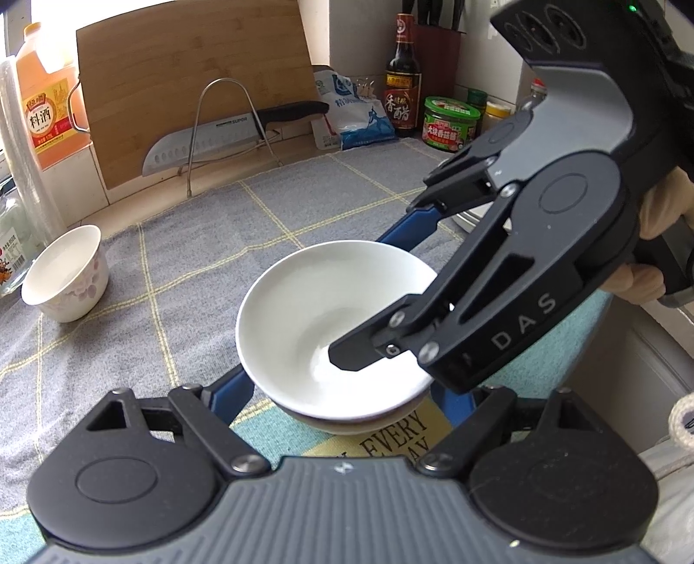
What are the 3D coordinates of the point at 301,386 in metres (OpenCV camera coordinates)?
(-0.021, 0.048, 0.156)

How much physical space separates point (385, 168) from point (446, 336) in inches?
16.07

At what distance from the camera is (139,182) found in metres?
0.420

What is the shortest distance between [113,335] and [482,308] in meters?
0.285

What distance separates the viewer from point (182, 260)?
30.6 centimetres

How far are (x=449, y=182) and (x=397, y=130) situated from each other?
0.459m

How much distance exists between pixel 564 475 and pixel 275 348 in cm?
14.2

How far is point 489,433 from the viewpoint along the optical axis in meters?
0.069

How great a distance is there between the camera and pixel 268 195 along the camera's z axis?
39.1 centimetres

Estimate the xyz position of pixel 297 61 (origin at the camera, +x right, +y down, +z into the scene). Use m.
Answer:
(-0.074, -0.365, 0.422)

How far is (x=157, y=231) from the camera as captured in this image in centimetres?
34.2

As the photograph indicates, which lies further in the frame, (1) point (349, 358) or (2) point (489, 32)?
(2) point (489, 32)

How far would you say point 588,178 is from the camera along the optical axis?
71mm

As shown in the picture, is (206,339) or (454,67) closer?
(206,339)

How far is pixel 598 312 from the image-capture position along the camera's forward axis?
0.258m

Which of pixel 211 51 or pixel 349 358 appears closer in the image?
pixel 349 358

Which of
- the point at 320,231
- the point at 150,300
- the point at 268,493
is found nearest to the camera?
the point at 268,493

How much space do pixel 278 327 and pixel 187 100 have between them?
1.220ft

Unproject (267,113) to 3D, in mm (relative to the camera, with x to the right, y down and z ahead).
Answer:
(-111, -256, 412)

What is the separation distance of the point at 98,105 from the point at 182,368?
35.7 centimetres

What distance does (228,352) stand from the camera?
228 millimetres

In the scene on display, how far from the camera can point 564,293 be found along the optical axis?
70 mm

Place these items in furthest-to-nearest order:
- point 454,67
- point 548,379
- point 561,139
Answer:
1. point 454,67
2. point 548,379
3. point 561,139
